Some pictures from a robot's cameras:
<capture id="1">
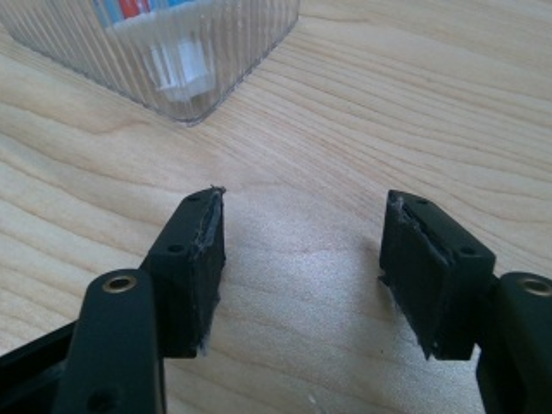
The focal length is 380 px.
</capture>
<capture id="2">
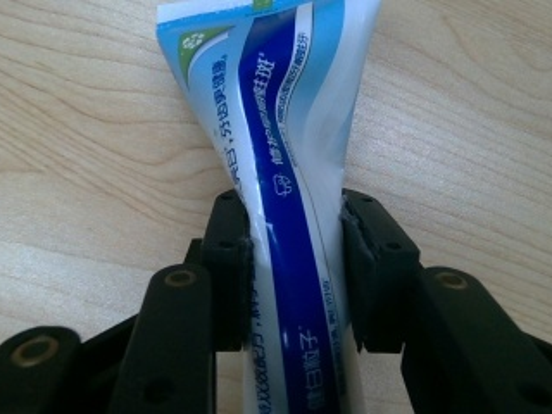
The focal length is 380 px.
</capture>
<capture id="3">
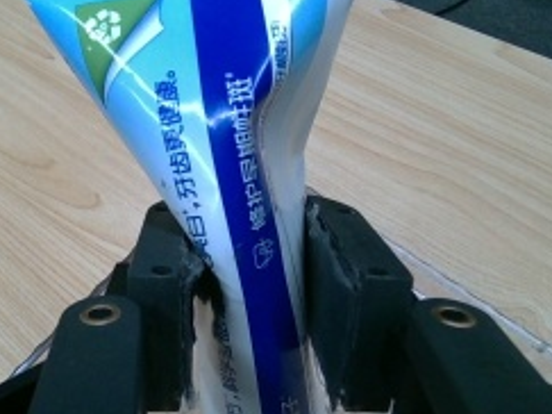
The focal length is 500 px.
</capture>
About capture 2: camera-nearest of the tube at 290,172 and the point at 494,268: tube at 290,172
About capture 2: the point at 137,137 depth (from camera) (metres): 0.114
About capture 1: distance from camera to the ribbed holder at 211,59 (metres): 0.118
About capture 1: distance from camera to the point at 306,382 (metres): 0.093
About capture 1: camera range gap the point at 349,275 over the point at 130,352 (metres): 0.058
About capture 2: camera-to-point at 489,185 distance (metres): 0.121
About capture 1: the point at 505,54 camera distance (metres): 0.156
